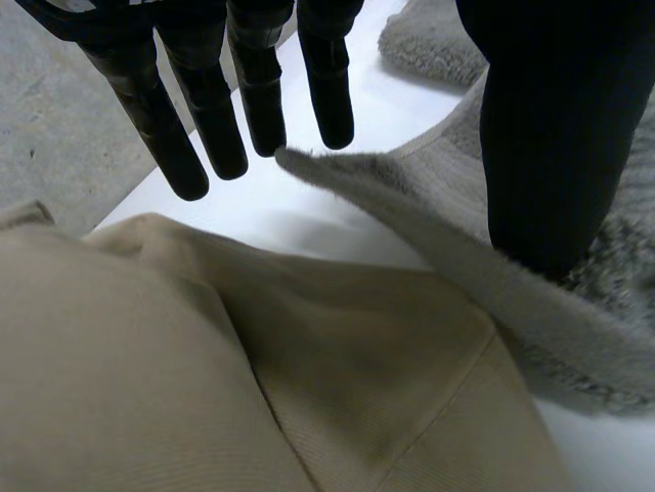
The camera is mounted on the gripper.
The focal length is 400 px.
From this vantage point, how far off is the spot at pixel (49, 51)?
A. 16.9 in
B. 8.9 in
A

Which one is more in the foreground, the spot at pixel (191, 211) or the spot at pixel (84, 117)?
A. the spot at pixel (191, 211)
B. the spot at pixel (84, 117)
A

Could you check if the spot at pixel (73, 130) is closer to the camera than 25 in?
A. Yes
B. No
A

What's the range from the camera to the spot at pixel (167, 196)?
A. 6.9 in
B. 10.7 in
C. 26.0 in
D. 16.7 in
D

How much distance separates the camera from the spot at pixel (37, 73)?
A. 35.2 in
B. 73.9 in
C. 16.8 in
C

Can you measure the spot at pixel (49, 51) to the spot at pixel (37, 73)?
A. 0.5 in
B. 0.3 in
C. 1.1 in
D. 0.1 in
C

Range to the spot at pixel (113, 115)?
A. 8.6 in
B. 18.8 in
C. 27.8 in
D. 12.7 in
B

